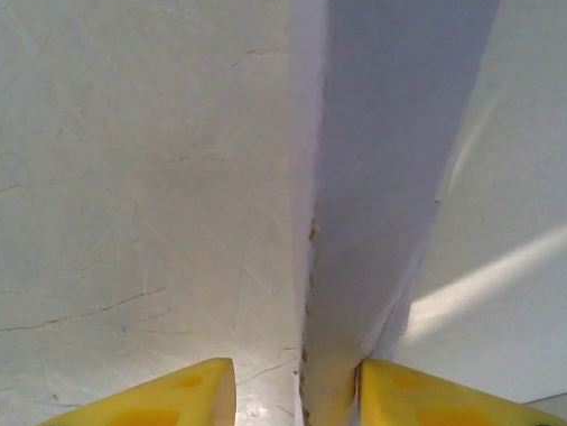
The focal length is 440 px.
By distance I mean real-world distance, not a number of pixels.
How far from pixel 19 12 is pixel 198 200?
6.0cm

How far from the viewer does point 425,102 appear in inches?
4.75

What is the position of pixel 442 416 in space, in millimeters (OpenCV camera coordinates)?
(26, 33, 70)

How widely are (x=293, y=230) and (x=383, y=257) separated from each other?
2.6cm

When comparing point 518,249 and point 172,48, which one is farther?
point 518,249

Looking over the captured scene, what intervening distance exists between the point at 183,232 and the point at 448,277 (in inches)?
3.06

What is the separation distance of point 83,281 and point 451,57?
115 millimetres

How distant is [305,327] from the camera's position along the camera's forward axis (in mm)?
122

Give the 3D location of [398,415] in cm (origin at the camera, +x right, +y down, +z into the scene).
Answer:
(1.8, 3.1, 6.7)

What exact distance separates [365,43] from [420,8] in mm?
18

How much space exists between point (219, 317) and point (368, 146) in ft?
0.201

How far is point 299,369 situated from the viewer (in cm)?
12.3

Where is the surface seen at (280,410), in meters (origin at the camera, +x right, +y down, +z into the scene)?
(-0.001, 0.056, 0.124)

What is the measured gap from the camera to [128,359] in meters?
0.115

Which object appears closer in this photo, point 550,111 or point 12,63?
point 12,63

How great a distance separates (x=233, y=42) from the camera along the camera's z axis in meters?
0.114

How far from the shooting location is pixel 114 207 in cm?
11.2

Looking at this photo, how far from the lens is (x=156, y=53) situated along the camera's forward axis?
4.35 inches

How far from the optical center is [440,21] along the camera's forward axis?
0.390 ft

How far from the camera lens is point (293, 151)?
0.389 ft

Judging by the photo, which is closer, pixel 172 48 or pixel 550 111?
pixel 172 48
